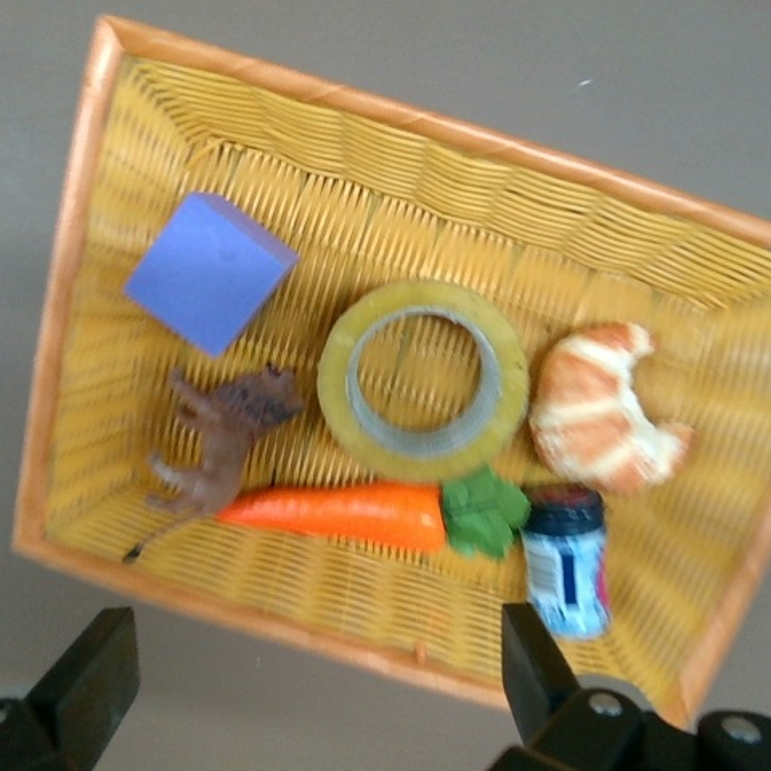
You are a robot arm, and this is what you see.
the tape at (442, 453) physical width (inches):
4
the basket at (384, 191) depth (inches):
14
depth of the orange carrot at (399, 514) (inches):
14
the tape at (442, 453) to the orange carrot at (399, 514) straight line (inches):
2
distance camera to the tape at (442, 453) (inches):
14
